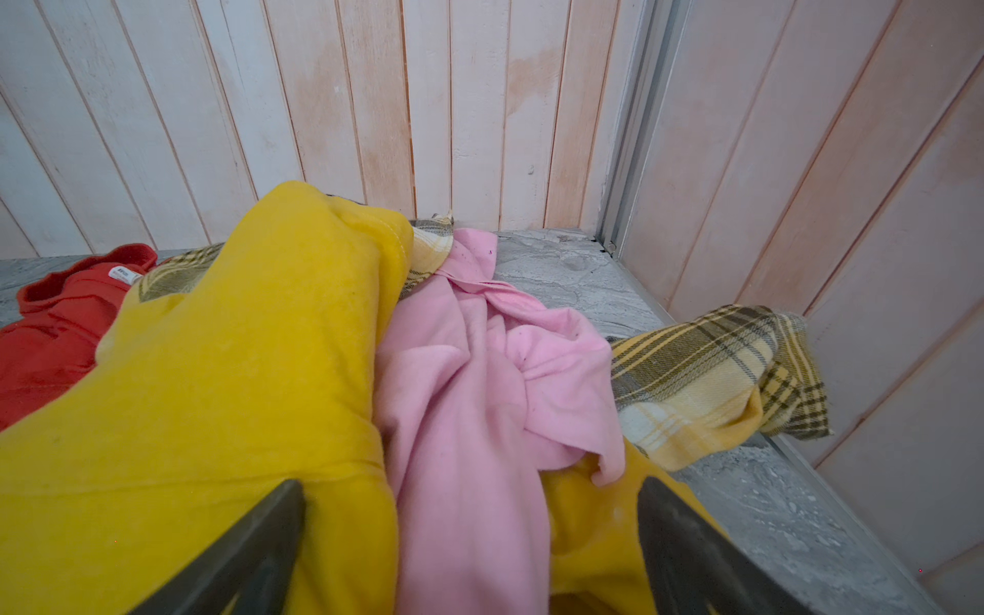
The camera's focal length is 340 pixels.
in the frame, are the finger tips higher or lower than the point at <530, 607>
higher
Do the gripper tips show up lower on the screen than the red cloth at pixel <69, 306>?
yes
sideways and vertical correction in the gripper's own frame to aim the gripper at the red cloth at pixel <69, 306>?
28.7 cm to the left, 2.8 cm down
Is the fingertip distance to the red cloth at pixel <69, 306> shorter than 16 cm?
no
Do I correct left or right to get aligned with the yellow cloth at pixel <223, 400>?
left
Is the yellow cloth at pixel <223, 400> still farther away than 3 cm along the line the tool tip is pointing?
no
